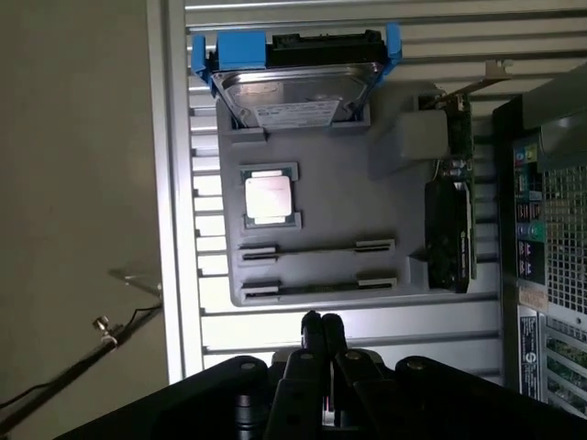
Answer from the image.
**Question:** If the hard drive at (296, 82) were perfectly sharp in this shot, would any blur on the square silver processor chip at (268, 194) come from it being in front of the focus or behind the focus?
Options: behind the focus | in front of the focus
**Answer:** behind the focus

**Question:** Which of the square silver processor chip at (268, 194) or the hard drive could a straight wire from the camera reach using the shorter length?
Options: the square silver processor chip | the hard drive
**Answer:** the hard drive

